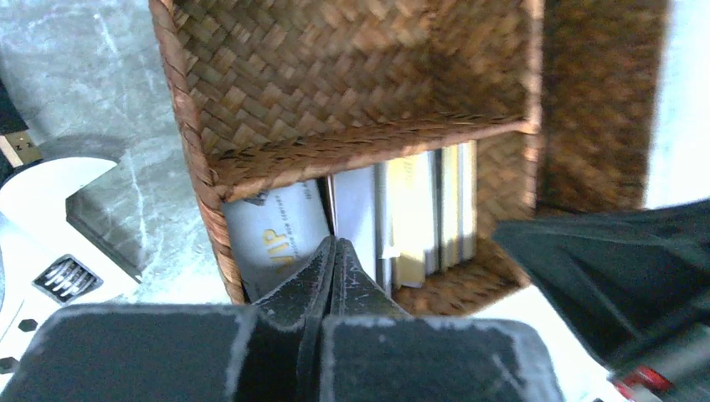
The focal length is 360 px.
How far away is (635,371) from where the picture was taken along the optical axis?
14.3 cm

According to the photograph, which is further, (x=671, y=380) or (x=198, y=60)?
(x=198, y=60)

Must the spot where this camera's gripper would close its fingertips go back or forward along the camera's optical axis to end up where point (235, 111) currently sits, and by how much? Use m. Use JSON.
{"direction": "forward", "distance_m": 0.038}

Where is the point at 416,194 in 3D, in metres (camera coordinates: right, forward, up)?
(0.035, 0.205, 0.005)

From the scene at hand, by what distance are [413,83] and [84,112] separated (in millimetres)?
176

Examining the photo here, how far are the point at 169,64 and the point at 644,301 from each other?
202 mm

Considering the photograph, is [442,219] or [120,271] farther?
[442,219]

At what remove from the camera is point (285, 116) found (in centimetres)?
19.9

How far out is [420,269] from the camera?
0.216 meters

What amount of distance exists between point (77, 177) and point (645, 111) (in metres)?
0.316

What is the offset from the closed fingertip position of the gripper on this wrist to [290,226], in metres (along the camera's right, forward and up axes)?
(-0.023, 0.015, 0.007)

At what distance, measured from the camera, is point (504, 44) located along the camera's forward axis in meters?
0.180

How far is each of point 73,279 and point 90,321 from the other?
6.63 inches

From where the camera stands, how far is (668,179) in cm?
41.0

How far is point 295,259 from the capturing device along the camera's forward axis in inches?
6.48

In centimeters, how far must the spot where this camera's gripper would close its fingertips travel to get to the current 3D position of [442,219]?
9.0

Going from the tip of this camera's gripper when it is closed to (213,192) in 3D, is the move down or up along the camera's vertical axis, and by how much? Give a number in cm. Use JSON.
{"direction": "up", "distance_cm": 2.1}

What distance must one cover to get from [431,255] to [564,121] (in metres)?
0.161

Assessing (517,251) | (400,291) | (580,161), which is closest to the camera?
(517,251)

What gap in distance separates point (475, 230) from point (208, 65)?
0.590 ft

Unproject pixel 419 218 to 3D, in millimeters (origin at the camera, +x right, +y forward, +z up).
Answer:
(38, 209, -9)

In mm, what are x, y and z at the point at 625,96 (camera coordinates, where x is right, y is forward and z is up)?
(178, 235, 70)

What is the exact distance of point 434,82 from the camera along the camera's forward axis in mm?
234

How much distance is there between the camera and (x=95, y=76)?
0.522 feet

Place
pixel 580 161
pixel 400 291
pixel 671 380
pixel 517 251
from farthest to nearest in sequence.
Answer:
pixel 580 161 > pixel 400 291 > pixel 517 251 > pixel 671 380

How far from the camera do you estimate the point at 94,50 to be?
15.7 cm

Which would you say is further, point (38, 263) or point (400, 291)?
point (400, 291)
